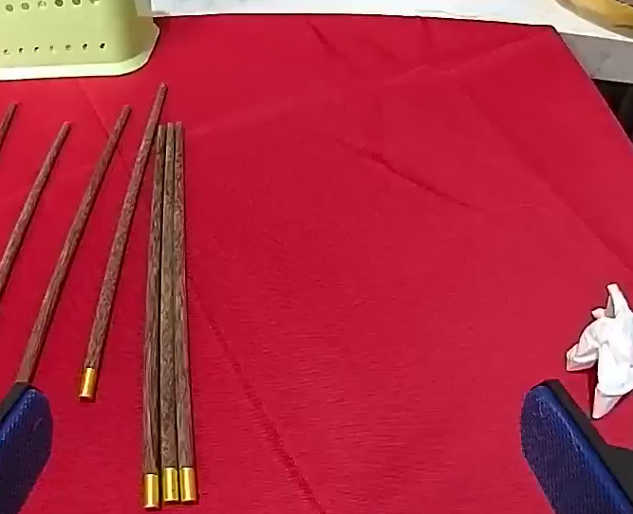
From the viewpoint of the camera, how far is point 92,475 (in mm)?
236

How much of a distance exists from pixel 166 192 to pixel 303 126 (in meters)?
0.11

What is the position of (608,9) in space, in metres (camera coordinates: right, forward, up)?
(0.309, 0.516, 0.253)

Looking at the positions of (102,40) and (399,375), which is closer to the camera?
(399,375)

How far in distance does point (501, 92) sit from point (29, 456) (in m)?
0.43

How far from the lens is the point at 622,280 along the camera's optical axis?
1.051 ft

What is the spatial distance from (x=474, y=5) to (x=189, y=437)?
1.622ft

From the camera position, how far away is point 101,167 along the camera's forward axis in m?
0.35

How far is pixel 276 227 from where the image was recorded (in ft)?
1.09

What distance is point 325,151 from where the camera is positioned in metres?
0.38

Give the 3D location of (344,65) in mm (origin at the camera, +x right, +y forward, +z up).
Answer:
(23, 443, 150)

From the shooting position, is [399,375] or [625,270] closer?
[399,375]

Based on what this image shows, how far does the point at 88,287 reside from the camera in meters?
0.30

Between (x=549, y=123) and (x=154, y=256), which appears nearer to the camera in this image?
(x=154, y=256)

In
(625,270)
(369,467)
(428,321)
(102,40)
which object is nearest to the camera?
(369,467)

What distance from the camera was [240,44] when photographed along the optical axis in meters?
0.46

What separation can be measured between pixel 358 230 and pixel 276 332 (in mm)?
82

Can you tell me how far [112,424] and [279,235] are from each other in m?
0.14

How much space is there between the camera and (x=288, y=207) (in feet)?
1.13

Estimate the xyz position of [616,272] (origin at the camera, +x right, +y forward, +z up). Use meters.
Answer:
(0.183, 0.325, -0.011)

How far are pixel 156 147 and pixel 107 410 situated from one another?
182mm

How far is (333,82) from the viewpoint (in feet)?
1.40

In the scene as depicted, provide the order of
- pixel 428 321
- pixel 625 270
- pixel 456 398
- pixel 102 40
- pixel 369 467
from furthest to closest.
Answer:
pixel 102 40, pixel 625 270, pixel 428 321, pixel 456 398, pixel 369 467
